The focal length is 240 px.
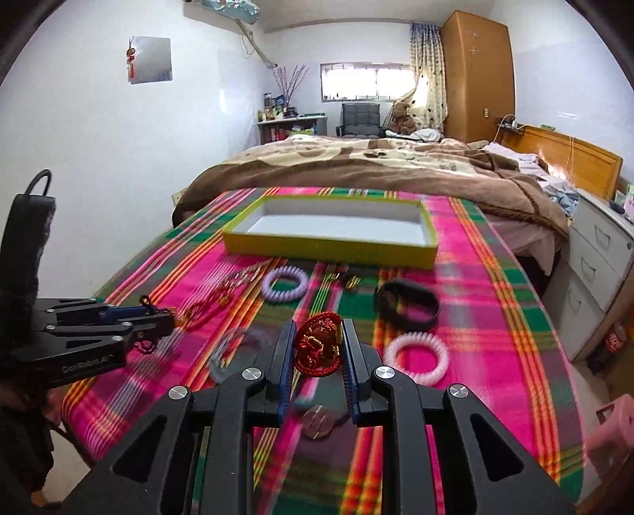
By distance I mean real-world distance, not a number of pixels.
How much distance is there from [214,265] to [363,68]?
10.387 ft

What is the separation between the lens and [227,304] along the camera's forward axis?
24.6 centimetres

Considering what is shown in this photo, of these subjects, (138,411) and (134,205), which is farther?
(134,205)

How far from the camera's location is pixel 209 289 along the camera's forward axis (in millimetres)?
267

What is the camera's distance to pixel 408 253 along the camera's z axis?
264 mm

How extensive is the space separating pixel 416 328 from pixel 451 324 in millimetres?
42

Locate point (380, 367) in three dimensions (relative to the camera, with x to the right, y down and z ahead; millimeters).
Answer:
(23, 37, 81)

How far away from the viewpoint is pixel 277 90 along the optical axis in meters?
2.520

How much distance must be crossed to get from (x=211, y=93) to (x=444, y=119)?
2.500 m

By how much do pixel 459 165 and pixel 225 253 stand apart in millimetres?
1215

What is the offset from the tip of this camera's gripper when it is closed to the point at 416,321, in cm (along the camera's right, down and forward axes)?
(8.6, 1.1, 6.5)

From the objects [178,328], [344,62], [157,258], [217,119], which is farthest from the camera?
[344,62]

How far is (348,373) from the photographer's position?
85mm

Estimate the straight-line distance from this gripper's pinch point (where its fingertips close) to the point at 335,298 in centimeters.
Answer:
11.7

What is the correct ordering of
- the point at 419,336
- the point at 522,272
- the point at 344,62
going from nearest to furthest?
the point at 419,336, the point at 522,272, the point at 344,62

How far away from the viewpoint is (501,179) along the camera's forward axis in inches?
31.76

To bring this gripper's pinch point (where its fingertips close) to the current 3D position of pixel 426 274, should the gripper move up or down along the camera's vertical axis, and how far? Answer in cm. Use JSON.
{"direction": "up", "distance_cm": 2.6}

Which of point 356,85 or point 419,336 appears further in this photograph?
point 356,85

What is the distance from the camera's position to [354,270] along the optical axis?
0.280m

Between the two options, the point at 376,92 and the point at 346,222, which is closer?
the point at 346,222

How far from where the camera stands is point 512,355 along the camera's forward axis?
6.15 inches

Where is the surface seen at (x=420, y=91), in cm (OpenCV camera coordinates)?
(122.7, -203.3, 211.2)

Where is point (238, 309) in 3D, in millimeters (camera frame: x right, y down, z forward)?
(-78, 44, 239)

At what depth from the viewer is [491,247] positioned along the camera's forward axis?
0.302 m

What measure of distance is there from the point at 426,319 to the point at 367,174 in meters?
0.743

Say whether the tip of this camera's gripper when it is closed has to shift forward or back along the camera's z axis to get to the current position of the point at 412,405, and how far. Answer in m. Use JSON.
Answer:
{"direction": "back", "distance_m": 0.069}

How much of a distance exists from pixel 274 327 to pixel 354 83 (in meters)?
3.196
